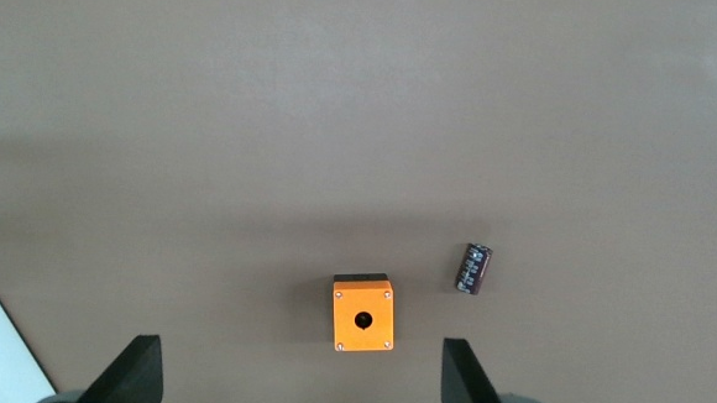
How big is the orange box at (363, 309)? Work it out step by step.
Actual size ≈ 9.3 cm
Edges: (363, 275), (363, 350)
Size in the image = 350 − 275 = 75 px
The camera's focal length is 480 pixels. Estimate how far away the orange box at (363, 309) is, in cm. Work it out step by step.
Depth = focal length × actual size ÷ size in the image = 480 × 9.3 ÷ 75 = 59.5 cm
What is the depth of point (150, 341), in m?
0.142
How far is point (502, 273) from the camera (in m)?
0.640
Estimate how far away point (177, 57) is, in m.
0.607
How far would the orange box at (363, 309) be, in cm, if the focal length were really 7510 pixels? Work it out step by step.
Depth = focal length × actual size ÷ size in the image = 7510 × 9.3 ÷ 75 = 931.2 cm
